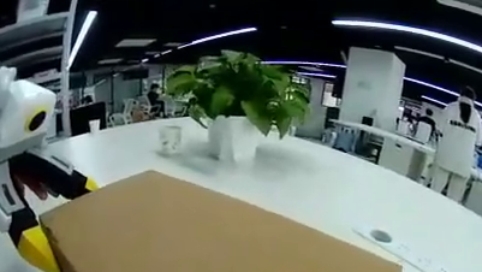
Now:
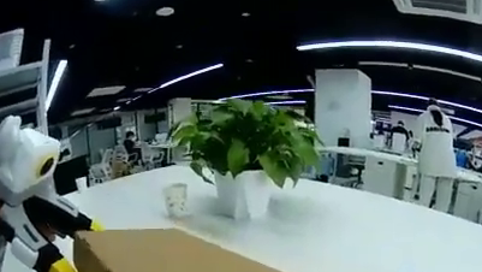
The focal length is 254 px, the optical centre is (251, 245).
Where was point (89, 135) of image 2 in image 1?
[114, 84]
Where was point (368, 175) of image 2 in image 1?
[385, 156]
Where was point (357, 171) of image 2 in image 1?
[376, 152]
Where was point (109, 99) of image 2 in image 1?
[138, 50]
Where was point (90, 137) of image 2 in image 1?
[115, 87]
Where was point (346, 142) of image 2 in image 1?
[370, 121]
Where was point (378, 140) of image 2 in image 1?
[402, 125]
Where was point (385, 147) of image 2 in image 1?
[409, 134]
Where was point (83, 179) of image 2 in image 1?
[96, 122]
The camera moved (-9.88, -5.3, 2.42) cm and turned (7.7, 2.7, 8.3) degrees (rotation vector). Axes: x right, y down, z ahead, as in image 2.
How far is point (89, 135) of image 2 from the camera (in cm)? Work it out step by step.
Same point in image 1: (114, 84)
Lens distortion: too large to triangulate
Depth ≈ 519.3 cm
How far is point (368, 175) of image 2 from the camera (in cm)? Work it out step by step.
Same point in image 1: (385, 156)
Lens distortion: too large to triangulate
Depth ≈ 277.9 cm
